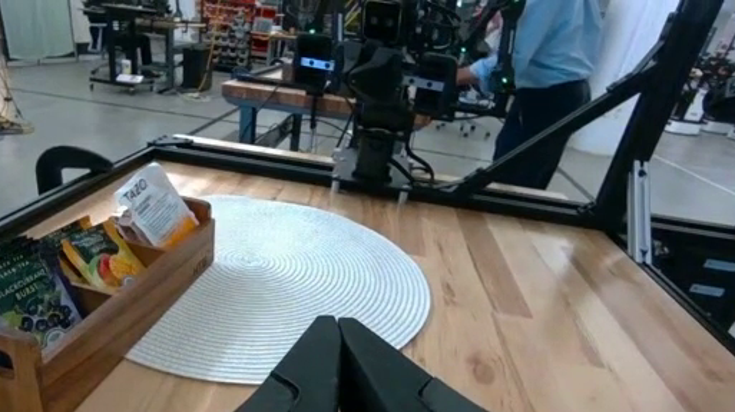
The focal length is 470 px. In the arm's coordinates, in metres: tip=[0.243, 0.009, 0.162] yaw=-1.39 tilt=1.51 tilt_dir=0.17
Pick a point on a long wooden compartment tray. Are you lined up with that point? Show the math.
Long wooden compartment tray: at (55, 379)
Where the gripper would land if lowered vertically: below the image
Gap right in the image ≈ -0.145 m
Gap up in the image ≈ 0.134 m
Image right, in the arm's axes = (cos(yaw), sin(yaw)) = (cos(-1.39), sin(-1.39)) = (0.180, -0.984)
Image up, in the arm's axes = (-sin(yaw), cos(yaw)) = (0.984, 0.180)
Move = gap right * image right + gap up * image up = -0.145 * (0.180, -0.984) + 0.134 * (0.984, 0.180) = (0.106, 0.167) m
Target = tip + move = (0.243, 0.009) + (0.106, 0.167) = (0.349, 0.176) m
Length of the move = sqrt(0.106^2 + 0.167^2) = 0.198 m
Lined up (within 0.02 m)? 0.198 >= 0.02, so no
